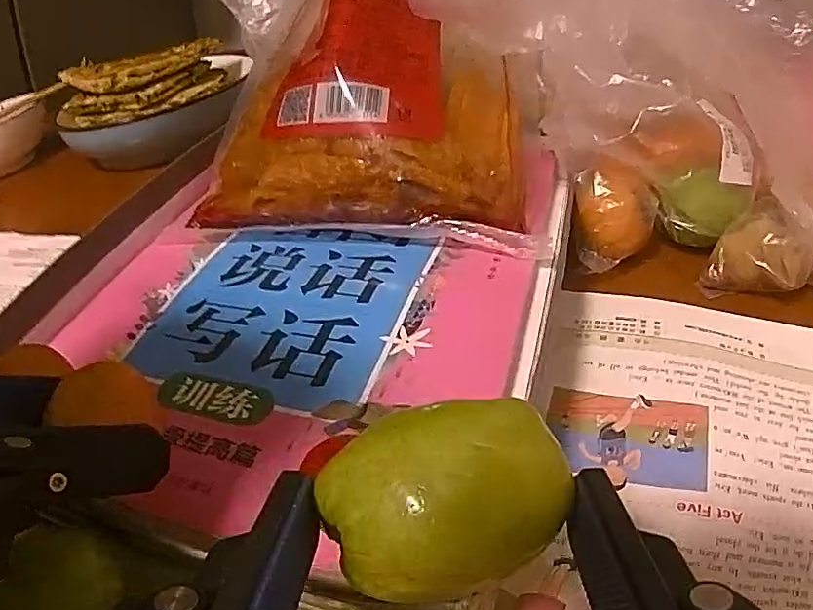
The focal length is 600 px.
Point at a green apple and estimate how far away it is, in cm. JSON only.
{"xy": [444, 497], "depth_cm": 9.8}
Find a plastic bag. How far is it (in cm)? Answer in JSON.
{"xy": [373, 114], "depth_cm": 27.6}
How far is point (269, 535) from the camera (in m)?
0.092
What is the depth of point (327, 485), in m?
0.110
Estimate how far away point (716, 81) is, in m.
0.229
